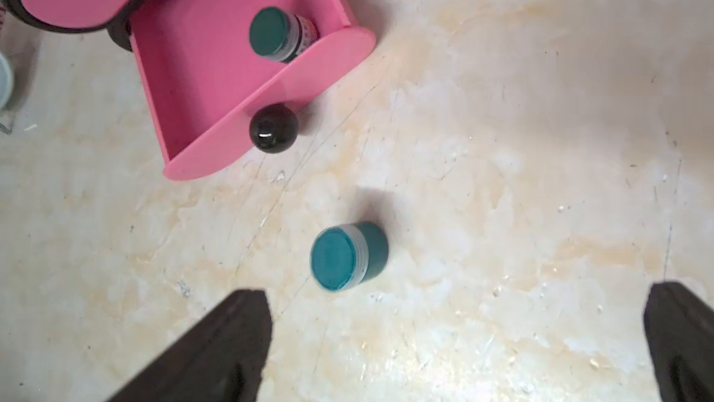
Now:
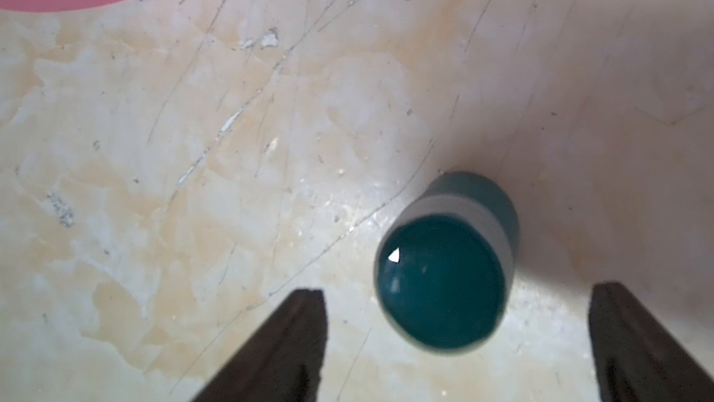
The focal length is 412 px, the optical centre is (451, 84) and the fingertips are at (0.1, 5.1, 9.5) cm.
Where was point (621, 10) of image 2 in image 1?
[415, 133]
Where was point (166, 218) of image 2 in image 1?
[234, 280]
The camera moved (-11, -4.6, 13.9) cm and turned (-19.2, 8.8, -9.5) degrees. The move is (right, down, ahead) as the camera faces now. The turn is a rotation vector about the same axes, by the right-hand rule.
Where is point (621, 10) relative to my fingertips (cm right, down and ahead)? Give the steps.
Match in image 1: (415, 133)
Lens distortion: small
Corrected for the turn = (415, 133) rotated by (19.2, -8.8, 9.5) degrees = (352, -19)
Parallax in x = 352 - 621 = -269 px
Pixels from centre = 352 - 451 = -99 px
Depth = (focal length * move right - pixels from centre * move ahead) / parallax = (412 * (-11) - (-99) * 13.9) / (-269) = (-4532 - (-1376.1)) / (-269) = -3155.9 / (-269) = 11.7 cm
Right of the camera = (x - centre x) * depth / focal length = (621 - 451) * 11.7 / 412 = 4.8 cm
Down from the camera = (y - centre y) * depth / focal length = (10 - 84) * 11.7 / 412 = -2.1 cm
Offset = (right, down, depth) - fingertips = (4.8, -2.1, 11.7) - (0.1, 5.1, 9.5) = (4.7, -7.2, 2.2) cm
Between the fingers? no
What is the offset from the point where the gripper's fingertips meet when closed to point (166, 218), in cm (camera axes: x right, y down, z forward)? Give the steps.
Match in image 1: (234, 280)
Lens distortion: small, but non-square pixels can throw off triangulation
Estimated depth ~ 15.7 cm
Right of the camera ~ -10.9 cm
Down from the camera ~ 4.8 cm
Offset = (right, down, depth) - fingertips = (-10.9, 4.8, 15.7) - (0.1, 5.1, 9.5) = (-11.0, -0.3, 6.2) cm
Between the fingers? no
